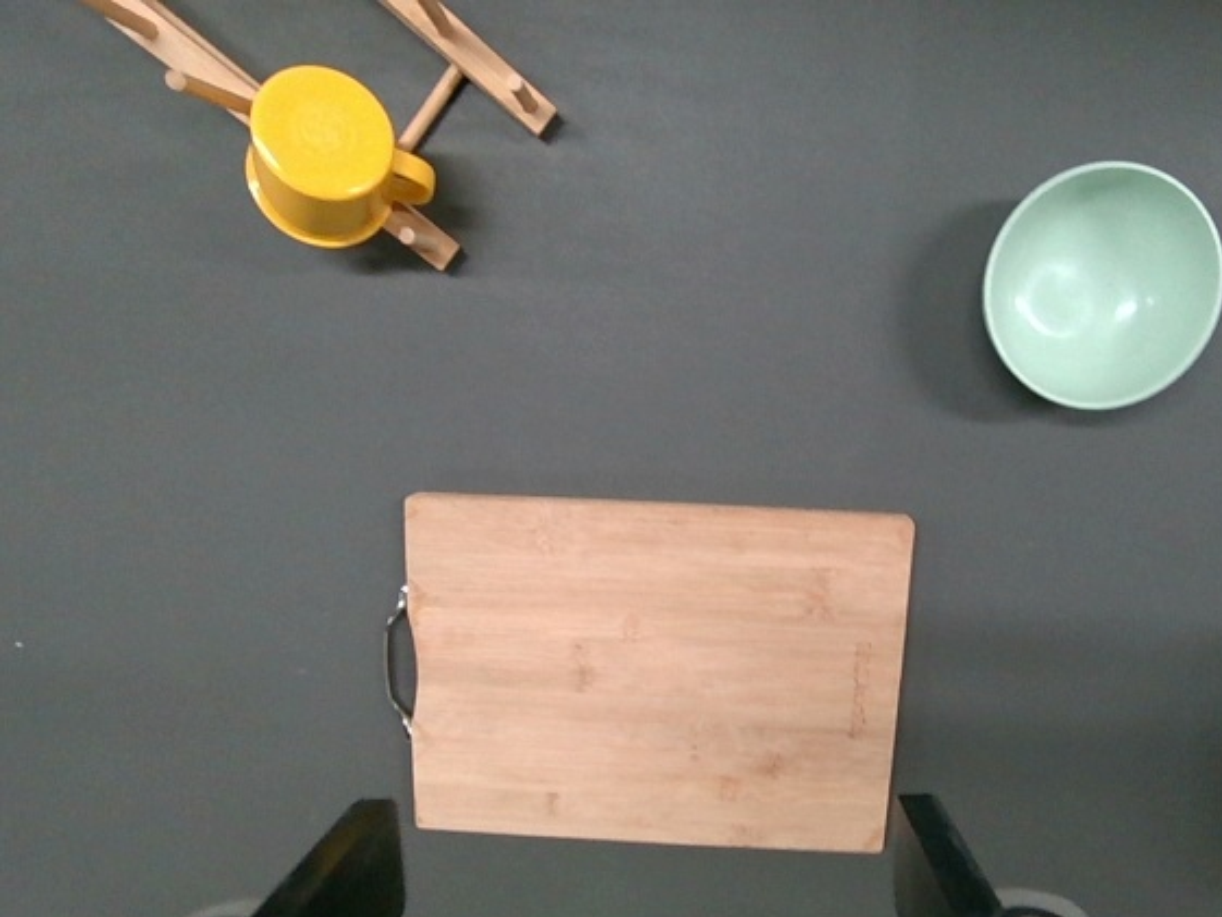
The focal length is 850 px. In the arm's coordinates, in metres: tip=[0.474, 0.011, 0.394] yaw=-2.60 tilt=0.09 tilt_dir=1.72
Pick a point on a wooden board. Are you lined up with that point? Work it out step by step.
Wooden board: pixel (645, 674)
Spot straight below the gripper: (708, 526)
Offset right in the picture ≈ -0.044 m
Offset up in the picture ≈ -0.101 m
Picture right, in the arm's axes = (cos(yaw), sin(yaw)) = (cos(-2.60), sin(-2.60)) = (-0.857, -0.516)
Picture up, in the arm's axes = (-sin(yaw), cos(yaw)) = (0.516, -0.857)
Move = offset right × picture right + offset up × picture up = -0.044 × (-0.857, -0.516) + (-0.101) × (0.516, -0.857) = (-0.014, 0.109) m
Goal = tip + move = (0.474, 0.011) + (-0.014, 0.109) = (0.460, 0.120) m
Length of the move = √((-0.014)² + 0.109²) = 0.110 m
Lined up (within 0.02 m)? 0.110 ≥ 0.02, so no
